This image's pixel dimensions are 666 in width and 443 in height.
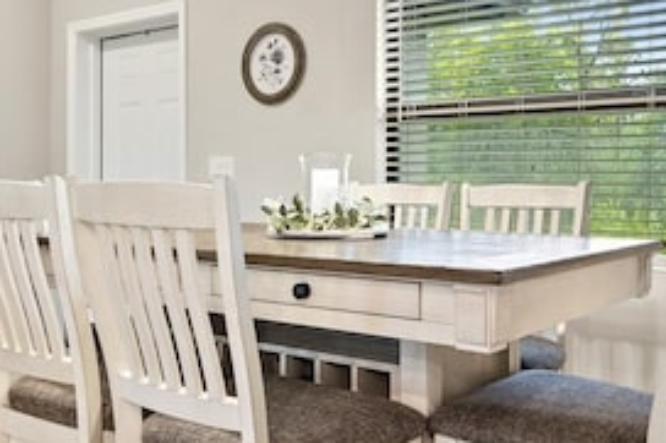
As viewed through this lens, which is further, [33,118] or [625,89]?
[33,118]

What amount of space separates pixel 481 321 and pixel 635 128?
71.8 inches

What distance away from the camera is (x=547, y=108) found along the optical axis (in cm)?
315

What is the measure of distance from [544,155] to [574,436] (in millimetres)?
1850

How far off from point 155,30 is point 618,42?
2874 millimetres

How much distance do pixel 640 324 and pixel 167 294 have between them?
6.61 feet

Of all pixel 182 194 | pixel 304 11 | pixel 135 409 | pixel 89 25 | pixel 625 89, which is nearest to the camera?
pixel 182 194

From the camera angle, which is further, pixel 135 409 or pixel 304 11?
pixel 304 11

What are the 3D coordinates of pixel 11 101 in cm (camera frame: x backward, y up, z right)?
(-517, 70, -190)

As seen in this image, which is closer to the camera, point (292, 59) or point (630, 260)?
point (630, 260)

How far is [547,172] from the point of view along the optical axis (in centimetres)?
317

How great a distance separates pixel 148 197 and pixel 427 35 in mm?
2392

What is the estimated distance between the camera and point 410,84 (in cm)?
360

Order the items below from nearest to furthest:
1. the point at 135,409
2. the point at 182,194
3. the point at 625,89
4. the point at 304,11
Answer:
the point at 182,194 → the point at 135,409 → the point at 625,89 → the point at 304,11

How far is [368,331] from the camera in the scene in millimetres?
1571

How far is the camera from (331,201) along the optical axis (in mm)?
2215

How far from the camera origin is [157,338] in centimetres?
148

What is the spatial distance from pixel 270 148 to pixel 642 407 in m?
2.80

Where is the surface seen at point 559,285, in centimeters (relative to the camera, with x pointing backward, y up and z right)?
(-161, -13, 45)

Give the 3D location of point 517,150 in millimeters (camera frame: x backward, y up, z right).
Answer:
(-3260, 276, 734)

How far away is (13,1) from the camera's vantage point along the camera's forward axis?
16.9ft

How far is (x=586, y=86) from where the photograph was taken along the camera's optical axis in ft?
10.0

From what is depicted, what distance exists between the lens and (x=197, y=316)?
1.37 meters
